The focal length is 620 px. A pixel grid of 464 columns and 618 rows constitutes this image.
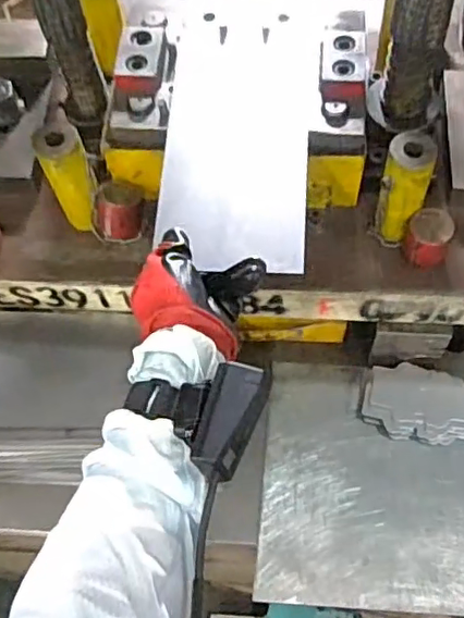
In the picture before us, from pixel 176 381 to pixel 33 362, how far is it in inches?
10.30

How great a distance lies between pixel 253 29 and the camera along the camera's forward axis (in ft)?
2.085

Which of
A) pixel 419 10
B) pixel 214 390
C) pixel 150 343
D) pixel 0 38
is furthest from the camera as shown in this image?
pixel 0 38

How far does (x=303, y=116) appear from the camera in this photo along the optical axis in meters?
0.580

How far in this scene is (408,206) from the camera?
1.860ft

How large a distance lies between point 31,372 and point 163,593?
12.78 inches

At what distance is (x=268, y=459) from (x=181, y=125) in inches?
12.95

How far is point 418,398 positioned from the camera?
24.70 inches

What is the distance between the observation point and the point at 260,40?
2.059ft

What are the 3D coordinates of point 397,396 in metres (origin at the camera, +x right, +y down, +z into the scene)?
(0.172, 0.092, 0.631)

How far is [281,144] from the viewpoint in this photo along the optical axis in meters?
0.569

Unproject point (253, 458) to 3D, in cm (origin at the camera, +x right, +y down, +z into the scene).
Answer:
(2.2, 15.9, 63.9)

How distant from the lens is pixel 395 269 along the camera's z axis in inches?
23.49

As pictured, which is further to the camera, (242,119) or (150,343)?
(242,119)

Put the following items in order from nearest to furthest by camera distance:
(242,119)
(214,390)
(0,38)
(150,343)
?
(214,390) < (150,343) < (242,119) < (0,38)

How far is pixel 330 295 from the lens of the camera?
59.6 cm

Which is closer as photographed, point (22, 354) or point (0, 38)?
point (22, 354)

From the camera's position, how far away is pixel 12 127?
694mm

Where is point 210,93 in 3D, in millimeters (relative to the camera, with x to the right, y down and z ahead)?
(-17, -186, 603)

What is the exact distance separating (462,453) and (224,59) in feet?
1.473

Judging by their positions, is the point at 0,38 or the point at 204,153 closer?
the point at 204,153

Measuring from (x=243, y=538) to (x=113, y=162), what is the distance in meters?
0.390

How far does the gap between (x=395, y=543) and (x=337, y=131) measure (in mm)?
393
